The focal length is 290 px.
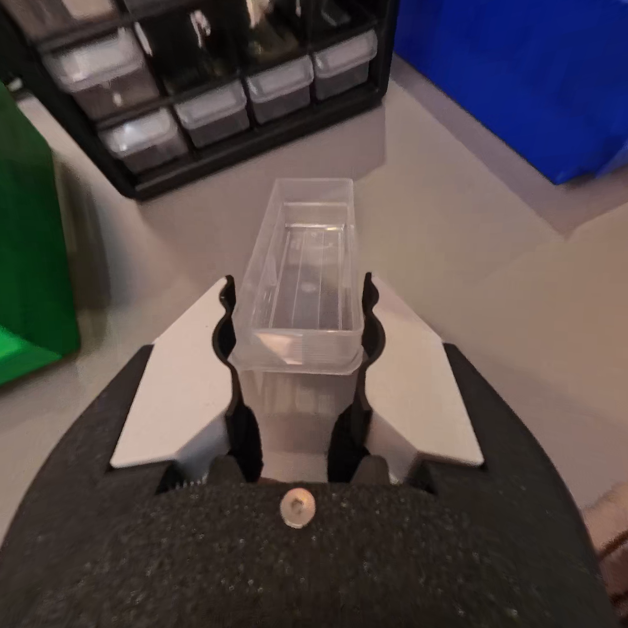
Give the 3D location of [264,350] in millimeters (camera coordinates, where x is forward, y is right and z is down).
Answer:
(123, -21, 16)

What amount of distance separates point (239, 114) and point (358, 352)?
0.236m

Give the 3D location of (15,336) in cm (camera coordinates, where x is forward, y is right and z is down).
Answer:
(14.7, -15.9, 1.2)

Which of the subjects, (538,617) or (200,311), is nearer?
(538,617)

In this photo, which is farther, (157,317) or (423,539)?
(157,317)

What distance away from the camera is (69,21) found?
157 mm

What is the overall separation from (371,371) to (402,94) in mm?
329

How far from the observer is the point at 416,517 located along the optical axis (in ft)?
0.164

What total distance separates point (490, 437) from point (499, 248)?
193 mm

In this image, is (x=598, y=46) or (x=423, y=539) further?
(x=598, y=46)

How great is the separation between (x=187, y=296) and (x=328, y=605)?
208mm

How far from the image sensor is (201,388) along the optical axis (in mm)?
76

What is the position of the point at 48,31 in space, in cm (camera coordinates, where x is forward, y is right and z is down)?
(15.6, -15.3, -16.3)

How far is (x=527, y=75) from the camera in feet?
0.691

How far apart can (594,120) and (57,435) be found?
15.69 inches

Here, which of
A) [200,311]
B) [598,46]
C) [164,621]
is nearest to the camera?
[164,621]

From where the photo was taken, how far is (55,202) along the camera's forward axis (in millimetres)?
256

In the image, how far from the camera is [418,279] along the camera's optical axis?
0.688 feet

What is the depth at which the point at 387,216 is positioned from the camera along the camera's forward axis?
9.20 inches

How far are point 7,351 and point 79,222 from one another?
15.2 cm

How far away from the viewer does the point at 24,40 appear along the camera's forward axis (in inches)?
6.00

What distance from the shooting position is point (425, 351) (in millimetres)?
91

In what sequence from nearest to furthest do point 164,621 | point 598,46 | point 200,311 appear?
point 164,621 < point 200,311 < point 598,46
